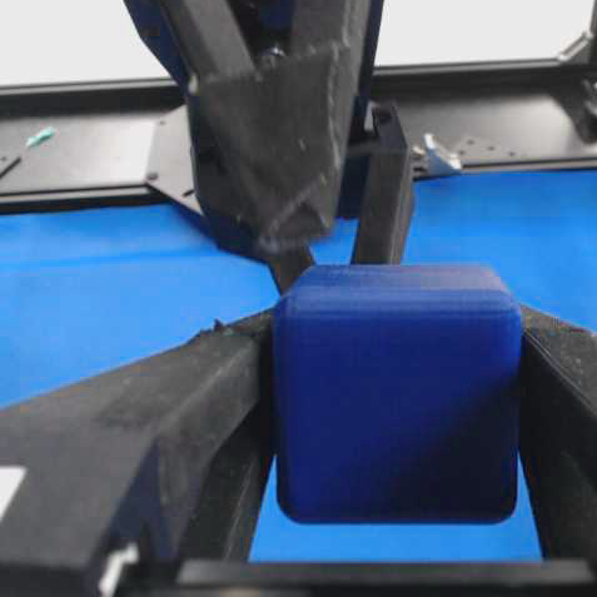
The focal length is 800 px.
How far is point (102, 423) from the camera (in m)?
0.095
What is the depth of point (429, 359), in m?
0.144
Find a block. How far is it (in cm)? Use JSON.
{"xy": [397, 391], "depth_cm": 14.5}
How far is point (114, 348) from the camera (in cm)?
53.5
